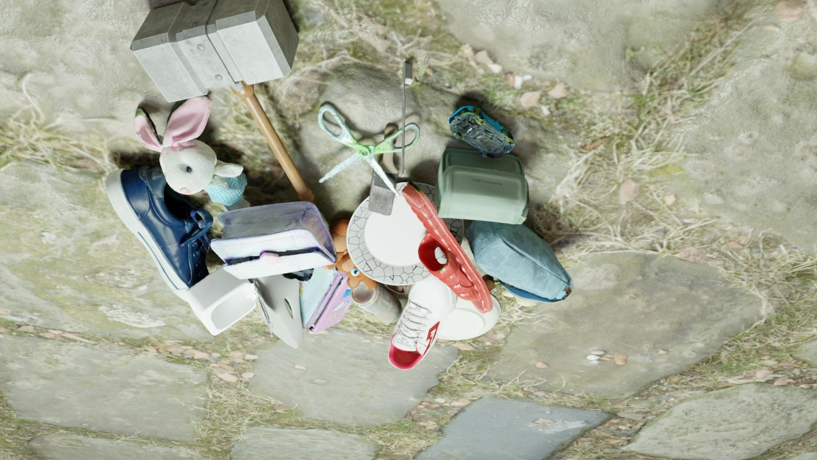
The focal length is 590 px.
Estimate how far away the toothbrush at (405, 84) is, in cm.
68.3
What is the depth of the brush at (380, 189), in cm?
85.0
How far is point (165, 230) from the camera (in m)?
0.89
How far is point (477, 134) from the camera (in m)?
0.78
